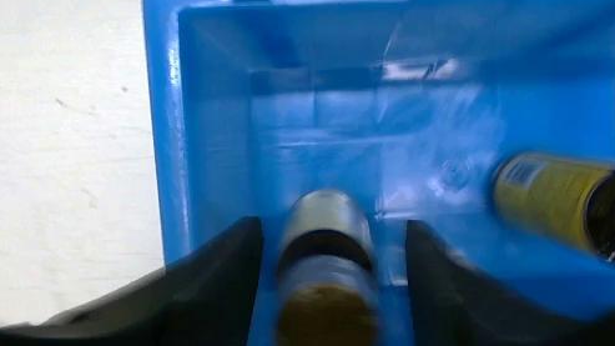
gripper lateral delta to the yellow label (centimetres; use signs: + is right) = 8.7
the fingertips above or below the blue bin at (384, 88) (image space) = below
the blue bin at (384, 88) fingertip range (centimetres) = 13.8
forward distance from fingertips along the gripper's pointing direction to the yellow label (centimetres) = 4.5
